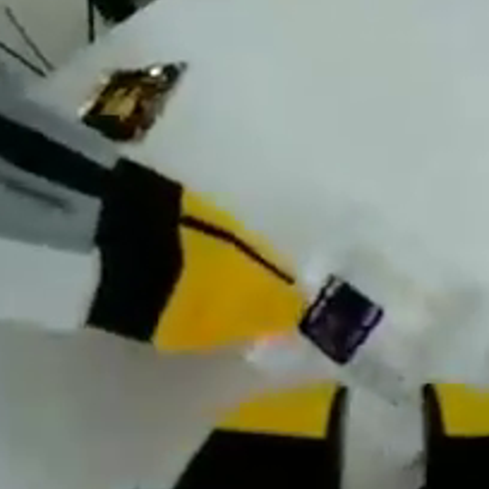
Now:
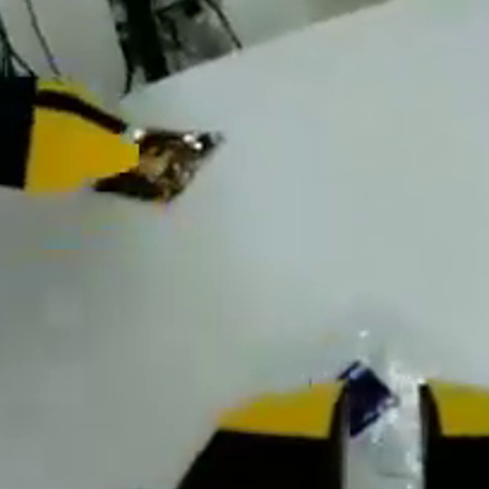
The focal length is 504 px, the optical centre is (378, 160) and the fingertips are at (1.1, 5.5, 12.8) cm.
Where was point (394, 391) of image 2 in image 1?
[381, 305]
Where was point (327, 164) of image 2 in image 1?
[295, 72]
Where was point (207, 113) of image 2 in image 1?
[170, 46]
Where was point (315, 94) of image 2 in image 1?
[277, 5]
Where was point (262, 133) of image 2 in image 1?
[229, 58]
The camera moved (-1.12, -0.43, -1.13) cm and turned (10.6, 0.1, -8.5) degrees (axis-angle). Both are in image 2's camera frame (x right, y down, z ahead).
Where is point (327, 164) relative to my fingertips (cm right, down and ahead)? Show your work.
Same point in image 1: (295, 72)
Lens distortion: small
With the camera's turn undone = (295, 72) rotated by (-10.6, -0.1, 8.5) degrees = (302, 155)
Shift in x = 302 − 327 = -25 px
Pixels from centre = 302 − 378 = -76 px
Depth = (focal length × move right − pixels from centre × move ahead) ÷ shift = (504 × (-1.12) − (-76) × (-1.13)) ÷ (-25) = (-564.48 − 85.88) ÷ (-25) = -650.36 ÷ (-25) = 26.0 cm
Right of the camera = (x − centre x) × depth ÷ focal length = (327 − 378) × 26.0 ÷ 504 = -2.6 cm
Down from the camera = (y − centre y) × depth ÷ focal length = (164 − 160) × 26.0 ÷ 504 = 0.2 cm
Offset = (right, down, depth) − fingertips = (-2.6, 0.2, 26.0) − (1.1, 5.5, 12.8) = (-3.7, -5.3, 13.2) cm
Between the fingers? no
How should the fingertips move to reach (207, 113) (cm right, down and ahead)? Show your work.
Same point in image 1: (170, 46)
Lens distortion: too large to triangulate
Estimated depth ≈ 30.5 cm
Right of the camera ≈ -10.8 cm
Down from the camera ≈ -3.0 cm
Offset = (right, down, depth) − fingertips = (-10.8, -3.0, 30.5) − (1.1, 5.5, 12.8) = (-11.9, -8.5, 17.7) cm
Between the fingers? no
